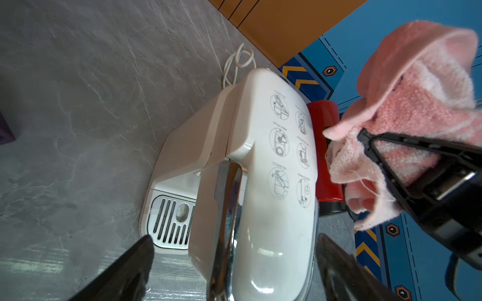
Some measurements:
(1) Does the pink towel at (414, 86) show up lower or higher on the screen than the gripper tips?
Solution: higher
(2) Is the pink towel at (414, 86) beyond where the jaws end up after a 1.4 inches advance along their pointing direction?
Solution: yes
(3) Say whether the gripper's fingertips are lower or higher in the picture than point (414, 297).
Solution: higher
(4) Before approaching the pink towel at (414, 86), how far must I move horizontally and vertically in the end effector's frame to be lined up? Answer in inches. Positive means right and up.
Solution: [5.3, 2.7]
